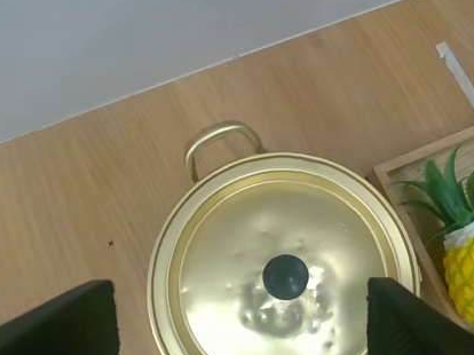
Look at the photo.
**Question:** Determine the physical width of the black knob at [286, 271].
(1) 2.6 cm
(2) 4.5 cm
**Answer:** 1

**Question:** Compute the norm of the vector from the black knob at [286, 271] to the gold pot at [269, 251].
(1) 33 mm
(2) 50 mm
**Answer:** 1

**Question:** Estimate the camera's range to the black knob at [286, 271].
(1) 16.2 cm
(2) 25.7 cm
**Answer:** 2

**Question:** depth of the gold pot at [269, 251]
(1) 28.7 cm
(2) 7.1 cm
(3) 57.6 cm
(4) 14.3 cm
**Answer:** 1

